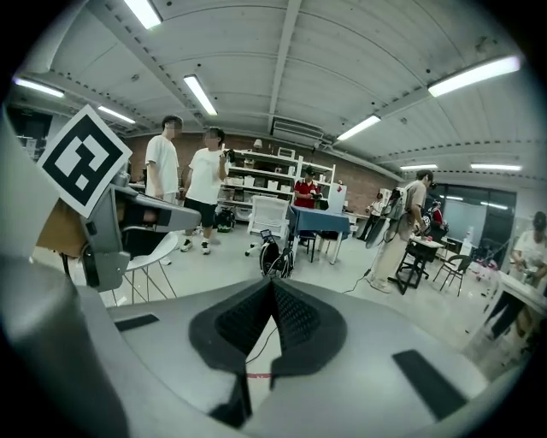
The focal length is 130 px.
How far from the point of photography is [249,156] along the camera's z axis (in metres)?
3.05

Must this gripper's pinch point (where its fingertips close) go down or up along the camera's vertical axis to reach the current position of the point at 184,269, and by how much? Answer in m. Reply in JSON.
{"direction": "down", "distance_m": 0.554}

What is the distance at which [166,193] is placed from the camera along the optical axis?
46.53 inches

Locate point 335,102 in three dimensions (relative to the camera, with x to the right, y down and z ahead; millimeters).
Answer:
(1120, -2085, 1760)

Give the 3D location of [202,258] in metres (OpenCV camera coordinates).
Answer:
(-0.933, 0.556, 1.526)

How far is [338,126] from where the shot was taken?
2.52m

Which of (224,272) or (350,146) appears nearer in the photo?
(224,272)

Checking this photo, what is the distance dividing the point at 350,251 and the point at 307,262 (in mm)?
1305

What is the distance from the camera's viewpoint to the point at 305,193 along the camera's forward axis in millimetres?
2186

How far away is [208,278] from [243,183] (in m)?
2.43

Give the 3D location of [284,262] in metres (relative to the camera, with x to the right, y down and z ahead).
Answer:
(0.100, 0.451, 1.228)

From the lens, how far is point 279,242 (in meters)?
2.25

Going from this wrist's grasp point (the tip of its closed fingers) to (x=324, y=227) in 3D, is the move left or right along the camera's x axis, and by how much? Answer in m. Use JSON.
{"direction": "right", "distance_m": 0.682}

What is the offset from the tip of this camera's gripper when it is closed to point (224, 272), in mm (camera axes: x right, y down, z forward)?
(-562, 589, 1250)

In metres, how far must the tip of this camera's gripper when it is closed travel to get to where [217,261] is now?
1.69

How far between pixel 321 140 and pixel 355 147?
45.92 inches

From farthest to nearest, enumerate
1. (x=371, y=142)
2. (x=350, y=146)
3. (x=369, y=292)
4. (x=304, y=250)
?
(x=350, y=146), (x=371, y=142), (x=304, y=250), (x=369, y=292)

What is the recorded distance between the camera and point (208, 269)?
53.37 inches

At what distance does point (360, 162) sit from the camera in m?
3.58

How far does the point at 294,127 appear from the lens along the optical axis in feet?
9.08

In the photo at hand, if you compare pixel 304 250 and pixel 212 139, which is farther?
pixel 304 250

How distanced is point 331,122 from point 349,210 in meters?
2.74

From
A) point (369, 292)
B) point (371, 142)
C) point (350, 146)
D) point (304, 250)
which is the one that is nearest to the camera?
point (369, 292)

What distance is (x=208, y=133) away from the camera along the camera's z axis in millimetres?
1361

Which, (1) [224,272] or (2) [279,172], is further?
(2) [279,172]

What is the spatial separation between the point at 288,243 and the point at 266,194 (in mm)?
1551

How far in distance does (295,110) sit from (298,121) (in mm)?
260
